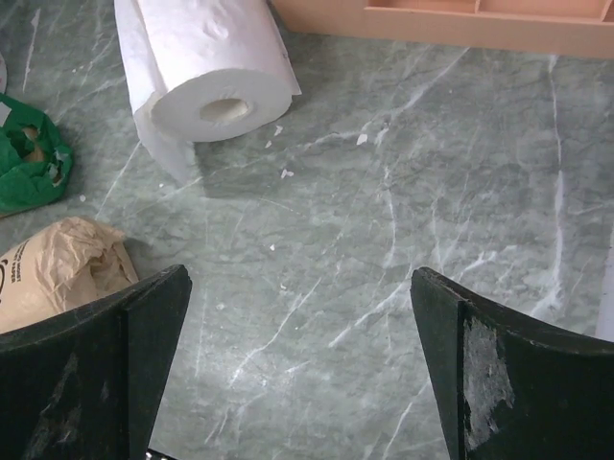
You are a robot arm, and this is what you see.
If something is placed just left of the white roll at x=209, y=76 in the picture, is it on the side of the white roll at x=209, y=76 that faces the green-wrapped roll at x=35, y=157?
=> yes
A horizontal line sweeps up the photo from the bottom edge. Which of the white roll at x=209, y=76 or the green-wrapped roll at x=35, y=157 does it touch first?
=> the green-wrapped roll
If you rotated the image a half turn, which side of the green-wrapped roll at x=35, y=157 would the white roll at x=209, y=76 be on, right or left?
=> left
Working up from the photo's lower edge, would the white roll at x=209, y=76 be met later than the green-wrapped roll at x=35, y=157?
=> yes
